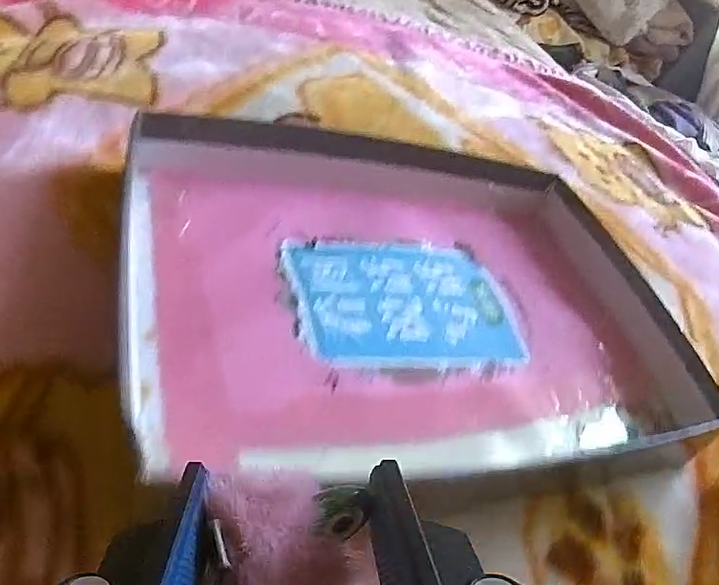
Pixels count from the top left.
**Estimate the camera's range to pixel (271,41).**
Roughly 534 mm.

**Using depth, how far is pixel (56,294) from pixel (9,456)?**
Roughly 83 mm in a straight line.

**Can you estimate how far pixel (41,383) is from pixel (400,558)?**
That's roughly 176 mm.

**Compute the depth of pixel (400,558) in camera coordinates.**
It's roughly 83 mm from the lens.

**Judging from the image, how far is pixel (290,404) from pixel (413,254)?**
It's about 135 mm.

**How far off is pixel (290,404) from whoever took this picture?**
Roughly 234 mm.

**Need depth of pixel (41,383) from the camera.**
202 mm or so.

